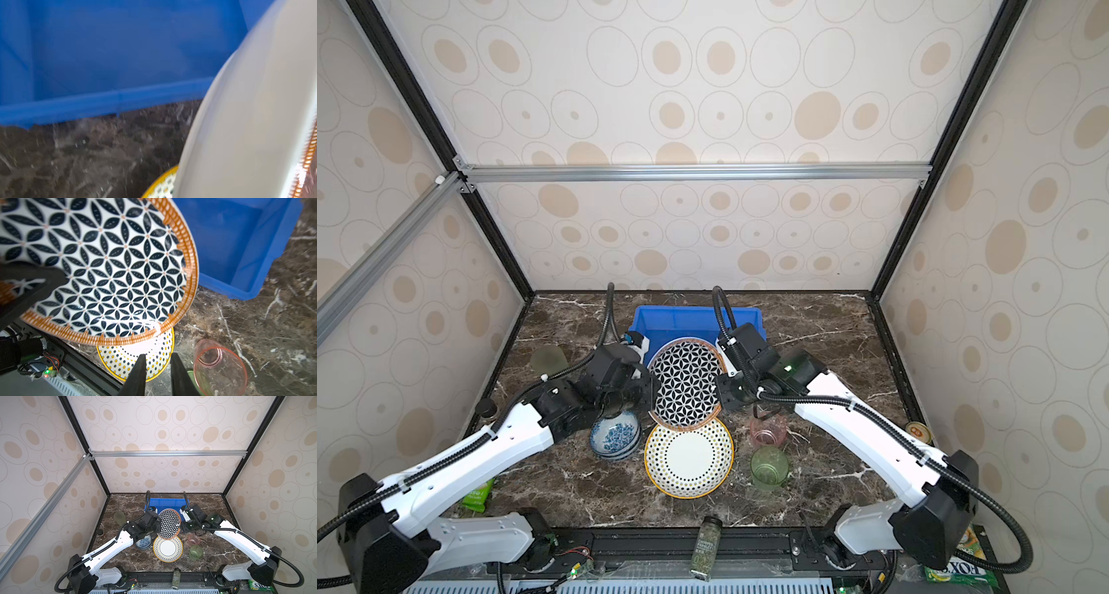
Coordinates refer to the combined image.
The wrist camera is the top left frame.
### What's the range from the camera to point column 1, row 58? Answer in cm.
Depth: 21.3 cm.

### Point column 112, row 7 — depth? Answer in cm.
I'd estimate 33.3 cm.

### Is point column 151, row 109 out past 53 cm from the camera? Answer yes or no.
No

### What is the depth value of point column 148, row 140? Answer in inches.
The camera is 11.8 in from point column 148, row 140.

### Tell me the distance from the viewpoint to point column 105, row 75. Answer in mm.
That's 305 mm.

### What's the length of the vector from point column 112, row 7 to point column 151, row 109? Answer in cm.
Straight line: 15.2 cm.

